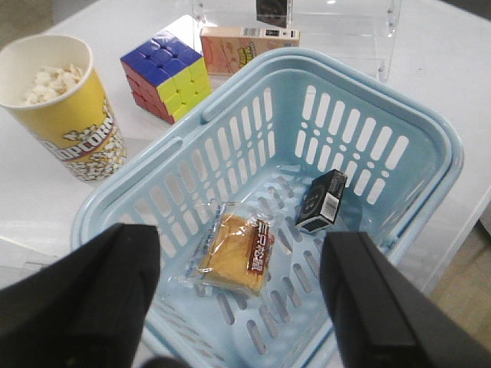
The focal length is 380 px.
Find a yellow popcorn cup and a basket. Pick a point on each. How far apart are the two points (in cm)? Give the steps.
Yellow popcorn cup: pixel (74, 124), depth ~ 44.1 cm
Basket: pixel (297, 115), depth ~ 46.7 cm
Gap across the image ~ 26.4 cm
Depth gap = 46.7 - 44.1 = 2.6 cm
Straight-line distance = sqrt(gap across the image**2 + depth gap**2) = sqrt(26.4**2 + 2.6**2) = 26.5 cm
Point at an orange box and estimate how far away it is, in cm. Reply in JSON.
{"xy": [229, 46], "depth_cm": 59.3}
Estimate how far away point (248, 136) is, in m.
0.447
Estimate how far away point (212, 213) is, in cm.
47.9
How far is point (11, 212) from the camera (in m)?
0.534
